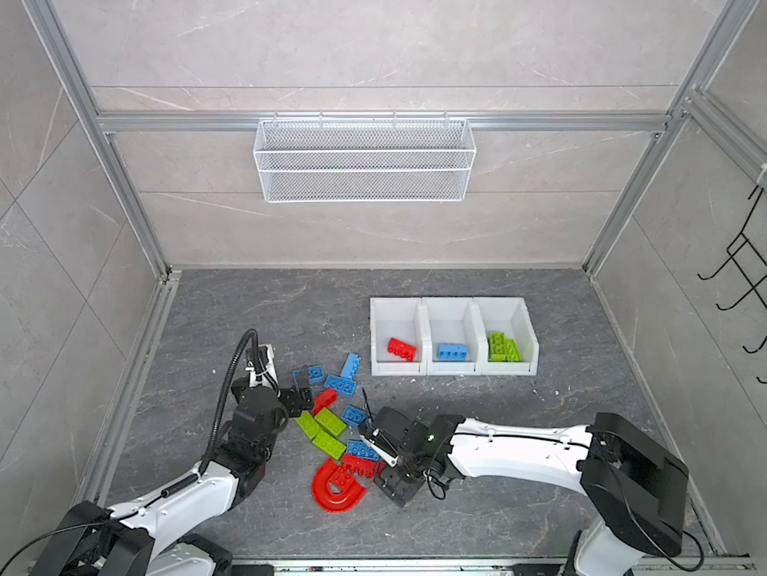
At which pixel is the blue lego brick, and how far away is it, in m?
(446, 351), 1.036 m
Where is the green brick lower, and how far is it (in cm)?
(335, 448), 89.4 cm
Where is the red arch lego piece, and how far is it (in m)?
(351, 492), 0.846 m
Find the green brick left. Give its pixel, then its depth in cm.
(305, 421), 93.6 cm
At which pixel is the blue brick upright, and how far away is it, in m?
(351, 368), 0.999 m
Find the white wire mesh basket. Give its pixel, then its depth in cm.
(443, 165), 90.1 cm
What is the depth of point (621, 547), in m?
0.537
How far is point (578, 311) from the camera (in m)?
1.145
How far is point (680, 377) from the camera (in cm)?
96.6
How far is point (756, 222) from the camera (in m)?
0.773
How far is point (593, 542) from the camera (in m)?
0.578
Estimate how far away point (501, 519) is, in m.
0.826
